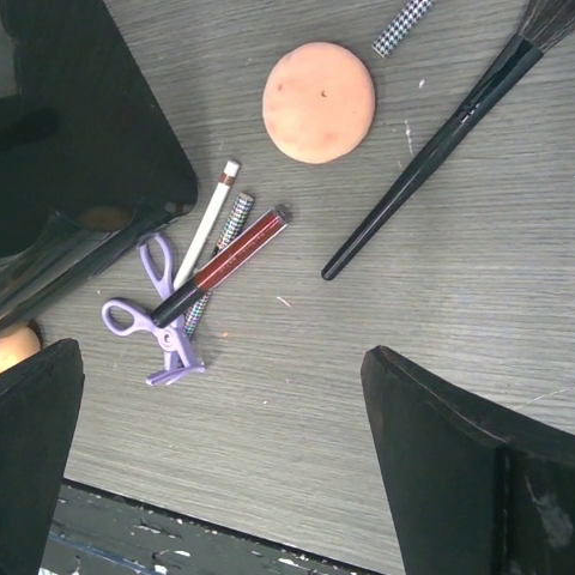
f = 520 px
How far left or right of the fingertips is the thin brush at (521, 56)?
a: 12.8 centimeters to the left
b: 12.8 centimeters to the right
Answer: b
To get my fingers lined up with the white pencil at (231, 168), which way and how far do I move sideways?
Answer: 0.4 centimeters to the right.
What is the fingertip distance to the lilac scissors?
a: 43.1 centimeters
b: 19.9 centimeters
Answer: b
